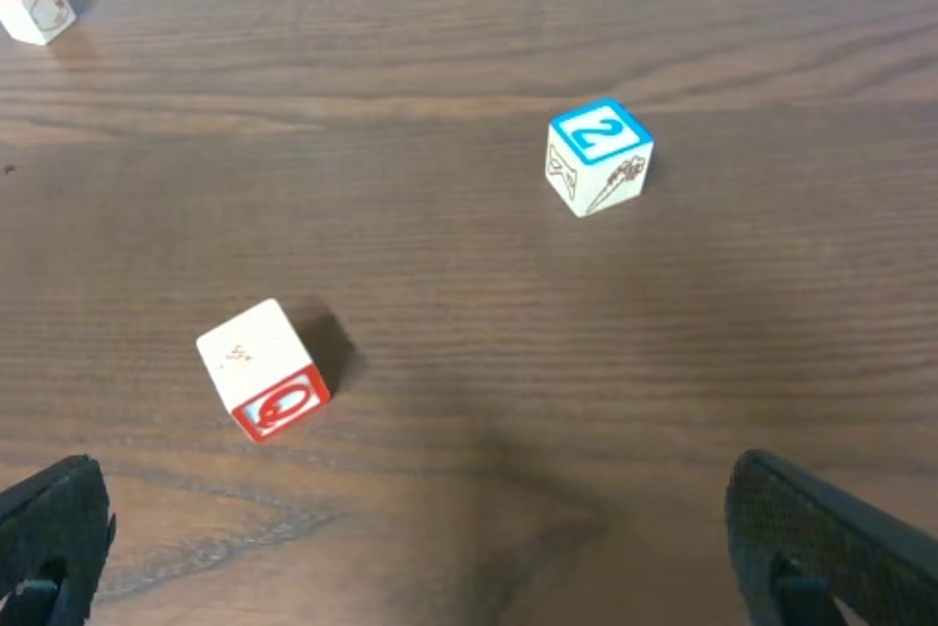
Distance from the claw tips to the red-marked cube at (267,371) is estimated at 11.8 cm.
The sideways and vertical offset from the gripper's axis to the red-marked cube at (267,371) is 4.6 cm left and 4.3 cm down.
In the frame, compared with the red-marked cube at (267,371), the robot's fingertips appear lower.
